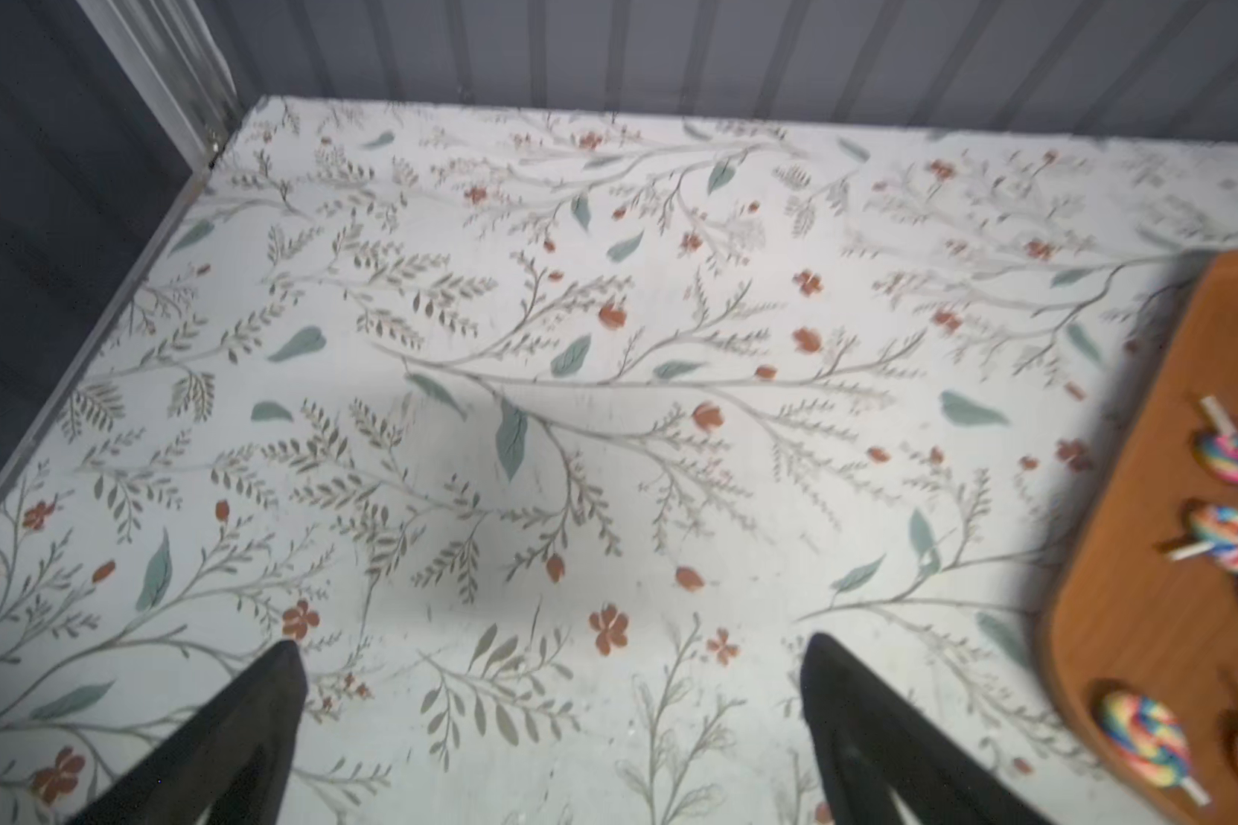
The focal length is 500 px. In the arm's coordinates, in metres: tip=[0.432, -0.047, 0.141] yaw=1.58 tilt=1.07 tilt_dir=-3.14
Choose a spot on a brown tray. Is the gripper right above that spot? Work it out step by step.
Brown tray: pixel (1127, 618)
Spot straight below the gripper: (549, 702)
Gap right in the image ~ 0.229 m
Gap up in the image ~ 0.024 m
Image right, in the arm's axes = (cos(yaw), sin(yaw)) = (cos(1.58), sin(1.58)) = (-0.009, 1.000)
Image up, in the arm's axes = (-sin(yaw), cos(yaw)) = (-1.000, -0.009)
Move = gap right * image right + gap up * image up = 0.229 * (-0.009, 1.000) + 0.024 * (-1.000, -0.009) = (-0.026, 0.229) m
New position = tip + move = (0.432, -0.047) + (-0.026, 0.229) = (0.406, 0.182) m
Distance to move = sqrt((-0.026)**2 + 0.229**2) = 0.230 m
Lined up (within 0.02 m)? 0.230 >= 0.02, so no
